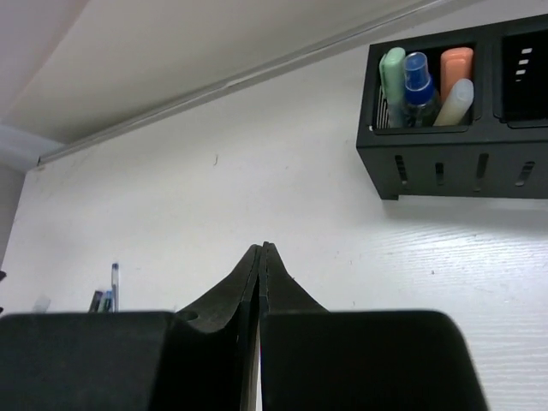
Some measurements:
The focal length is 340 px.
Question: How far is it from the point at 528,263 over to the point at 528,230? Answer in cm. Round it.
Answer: Roughly 3 cm

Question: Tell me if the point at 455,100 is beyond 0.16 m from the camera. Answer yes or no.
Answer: Yes

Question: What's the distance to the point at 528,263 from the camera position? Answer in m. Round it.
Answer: Roughly 0.31 m

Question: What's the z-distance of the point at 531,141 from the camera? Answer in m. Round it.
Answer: Roughly 0.23 m

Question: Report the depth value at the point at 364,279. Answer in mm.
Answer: Roughly 369 mm

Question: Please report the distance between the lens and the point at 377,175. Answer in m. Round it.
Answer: Roughly 0.32 m

